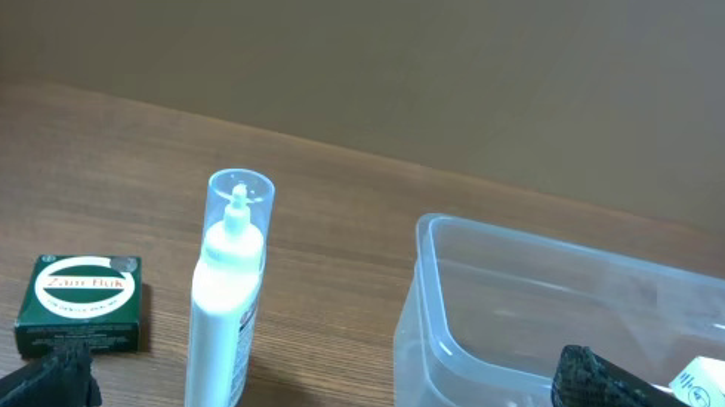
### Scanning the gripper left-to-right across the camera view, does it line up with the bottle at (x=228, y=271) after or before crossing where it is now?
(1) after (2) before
(2) before

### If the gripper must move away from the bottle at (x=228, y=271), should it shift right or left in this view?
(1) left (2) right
(2) right

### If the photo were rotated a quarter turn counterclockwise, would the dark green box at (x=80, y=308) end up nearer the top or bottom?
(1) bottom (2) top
(1) bottom

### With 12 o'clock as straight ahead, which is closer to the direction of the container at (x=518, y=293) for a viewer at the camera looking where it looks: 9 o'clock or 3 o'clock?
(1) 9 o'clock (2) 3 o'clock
(2) 3 o'clock

